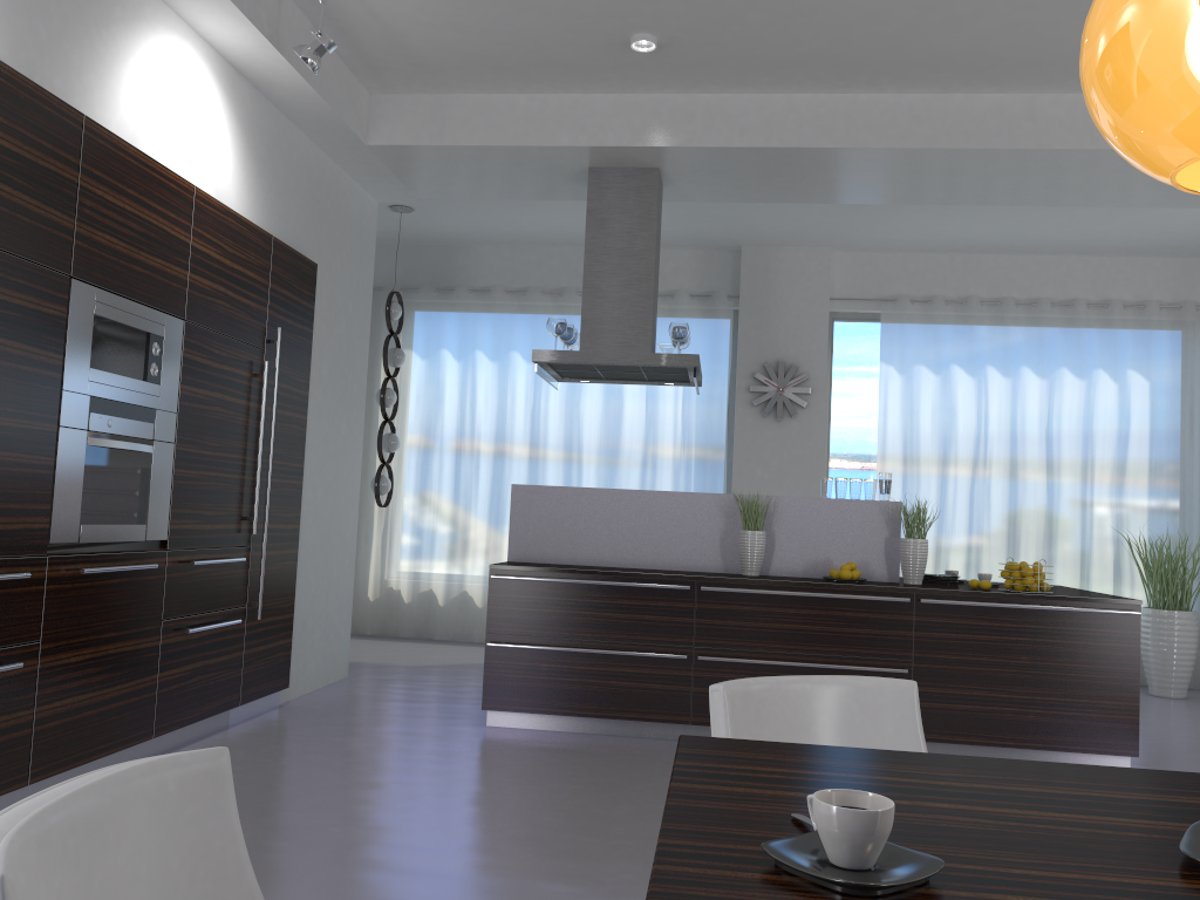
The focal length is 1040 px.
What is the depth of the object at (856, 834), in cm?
105.9
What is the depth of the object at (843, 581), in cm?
555.0
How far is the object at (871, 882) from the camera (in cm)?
105.2
